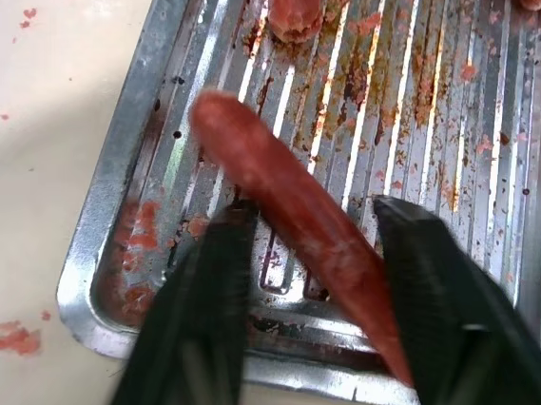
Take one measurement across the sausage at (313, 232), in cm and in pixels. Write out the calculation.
True size: about 1.7 cm
Edge pixels: (293, 250), (341, 209)
Apparent size = sqrt((341 - 293)^2 + (250 - 209)^2) = 63 px
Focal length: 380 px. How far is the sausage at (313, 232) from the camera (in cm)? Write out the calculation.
Distance from the camera = focal length * true size / apparent size = 380 * 1.7 / 63 = 10.3 cm
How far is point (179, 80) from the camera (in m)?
0.108
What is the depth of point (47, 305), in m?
0.093
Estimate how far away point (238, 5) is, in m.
0.119
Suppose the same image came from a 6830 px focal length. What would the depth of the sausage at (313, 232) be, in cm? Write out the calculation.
Distance from the camera = focal length * true size / apparent size = 6830 * 1.7 / 63 = 184.3 cm
